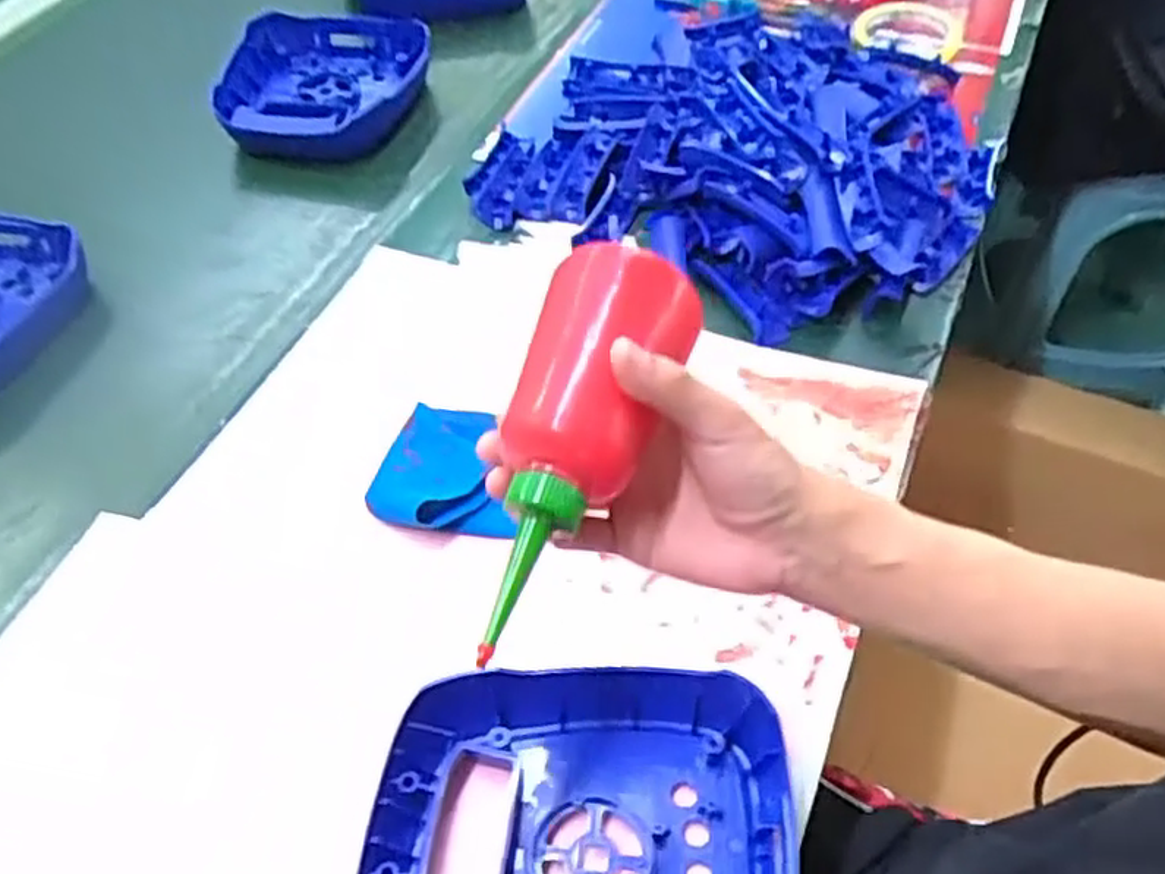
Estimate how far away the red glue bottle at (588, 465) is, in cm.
35.5
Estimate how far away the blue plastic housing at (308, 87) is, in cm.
78.9
